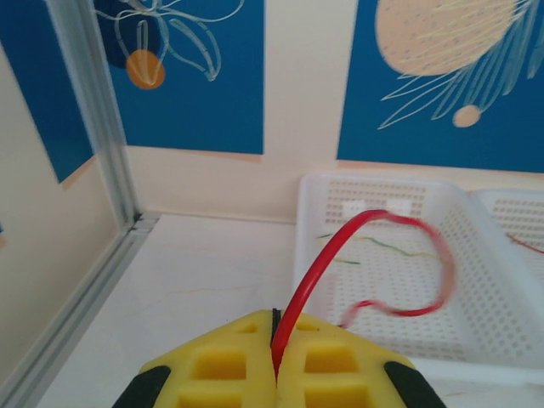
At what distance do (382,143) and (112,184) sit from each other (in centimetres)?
48.1

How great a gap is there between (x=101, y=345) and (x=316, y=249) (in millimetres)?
324

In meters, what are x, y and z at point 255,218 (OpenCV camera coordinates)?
(-0.033, 0.030, 0.651)

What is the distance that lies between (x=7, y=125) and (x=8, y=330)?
251mm

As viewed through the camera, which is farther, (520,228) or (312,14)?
(520,228)

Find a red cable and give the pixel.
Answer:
(316, 263)

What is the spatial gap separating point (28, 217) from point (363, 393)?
1.643 feet

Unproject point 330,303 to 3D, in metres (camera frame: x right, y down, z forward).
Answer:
(0.081, 0.139, 0.468)

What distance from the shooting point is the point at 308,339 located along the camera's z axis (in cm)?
7.3

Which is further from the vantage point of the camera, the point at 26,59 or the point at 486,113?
the point at 486,113

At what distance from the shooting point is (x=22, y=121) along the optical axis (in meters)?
0.41

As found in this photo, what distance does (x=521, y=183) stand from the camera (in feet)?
1.83

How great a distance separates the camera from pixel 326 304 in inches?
18.31

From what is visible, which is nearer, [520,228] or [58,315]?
[58,315]

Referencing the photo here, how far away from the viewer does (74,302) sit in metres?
0.50

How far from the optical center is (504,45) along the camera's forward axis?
0.45 metres

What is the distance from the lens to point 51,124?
1.511 ft

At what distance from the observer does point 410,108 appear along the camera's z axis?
51.0cm
